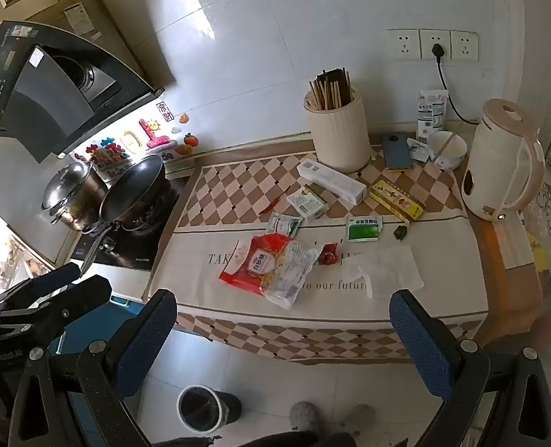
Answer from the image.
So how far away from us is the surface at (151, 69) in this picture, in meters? 0.566 m.
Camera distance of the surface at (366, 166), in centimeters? 61.3 cm.
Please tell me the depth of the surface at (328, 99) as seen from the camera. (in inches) 18.4 in.
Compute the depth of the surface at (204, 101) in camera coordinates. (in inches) 25.3 in.
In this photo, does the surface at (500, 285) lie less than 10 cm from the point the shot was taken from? Nope.
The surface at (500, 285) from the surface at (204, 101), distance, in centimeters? 83.9 cm.
